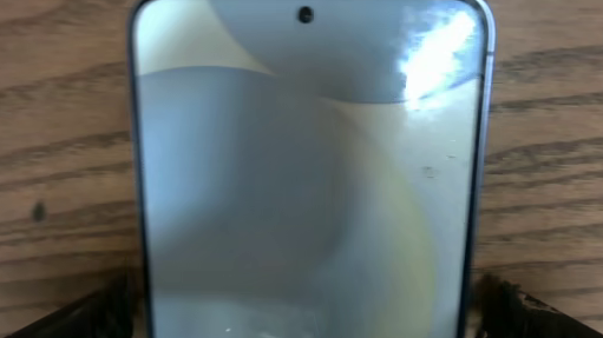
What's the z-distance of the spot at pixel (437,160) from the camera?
0.085 m
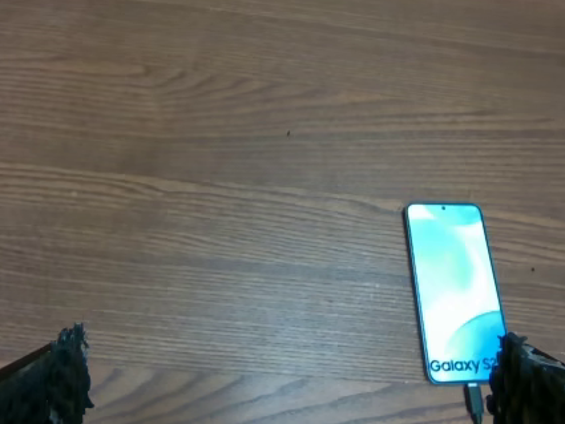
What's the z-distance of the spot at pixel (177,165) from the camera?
0.397 m
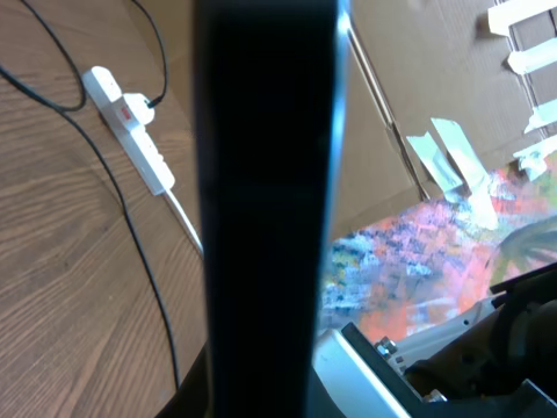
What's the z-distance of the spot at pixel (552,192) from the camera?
1.005 m
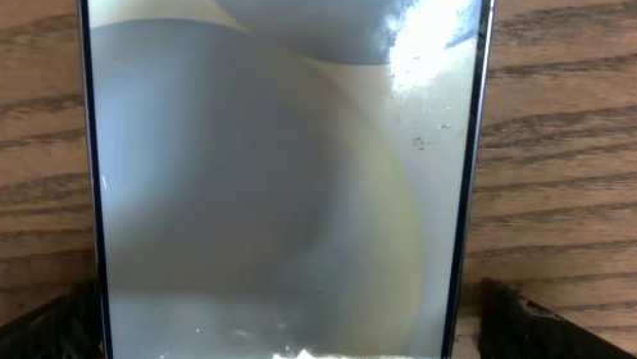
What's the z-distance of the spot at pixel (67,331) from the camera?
0.083 m
